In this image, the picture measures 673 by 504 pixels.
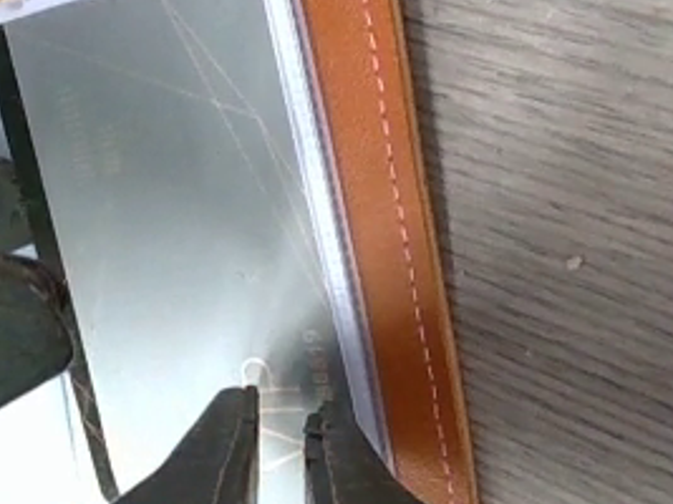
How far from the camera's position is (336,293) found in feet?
0.47

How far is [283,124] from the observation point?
0.466 feet

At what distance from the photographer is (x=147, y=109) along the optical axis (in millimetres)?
151

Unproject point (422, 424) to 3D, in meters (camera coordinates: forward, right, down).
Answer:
(0.143, 0.012, 0.025)

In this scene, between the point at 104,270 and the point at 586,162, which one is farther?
the point at 104,270

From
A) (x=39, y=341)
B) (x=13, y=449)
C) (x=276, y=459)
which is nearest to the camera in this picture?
(x=39, y=341)

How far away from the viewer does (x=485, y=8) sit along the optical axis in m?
0.13

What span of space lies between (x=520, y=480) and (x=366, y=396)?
0.03m

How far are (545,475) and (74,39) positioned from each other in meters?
0.10

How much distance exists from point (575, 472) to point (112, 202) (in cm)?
8.2

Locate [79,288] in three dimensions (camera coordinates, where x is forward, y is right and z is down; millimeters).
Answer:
(165, -43, 6)

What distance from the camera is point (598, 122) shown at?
0.13 meters

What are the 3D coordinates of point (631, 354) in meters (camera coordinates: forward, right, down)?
(0.131, 0.039, 0.014)

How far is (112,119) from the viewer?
0.507ft

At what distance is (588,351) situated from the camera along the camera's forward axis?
0.13m

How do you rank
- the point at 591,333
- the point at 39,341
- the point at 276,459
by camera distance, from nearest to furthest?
the point at 39,341, the point at 591,333, the point at 276,459

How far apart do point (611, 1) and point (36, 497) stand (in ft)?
0.43

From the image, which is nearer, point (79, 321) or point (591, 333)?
point (591, 333)

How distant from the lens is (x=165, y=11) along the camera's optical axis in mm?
147

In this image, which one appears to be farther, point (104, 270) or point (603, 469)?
point (104, 270)

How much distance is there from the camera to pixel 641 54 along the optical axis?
0.407 ft

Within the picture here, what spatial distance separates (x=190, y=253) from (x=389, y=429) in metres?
0.04
